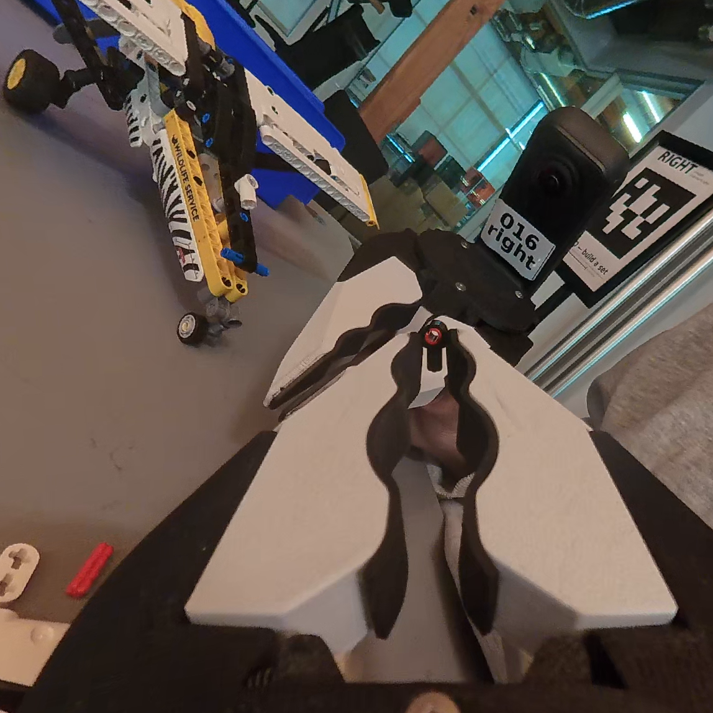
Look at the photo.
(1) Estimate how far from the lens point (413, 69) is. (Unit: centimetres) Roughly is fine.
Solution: 268 centimetres
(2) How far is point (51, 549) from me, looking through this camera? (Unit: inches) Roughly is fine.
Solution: 6 inches
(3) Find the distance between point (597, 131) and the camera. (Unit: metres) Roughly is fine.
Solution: 0.21 metres
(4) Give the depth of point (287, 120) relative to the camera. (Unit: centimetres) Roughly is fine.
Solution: 34 centimetres
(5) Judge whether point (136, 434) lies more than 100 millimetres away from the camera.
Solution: yep
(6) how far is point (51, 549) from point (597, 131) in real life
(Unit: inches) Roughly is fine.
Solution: 10 inches
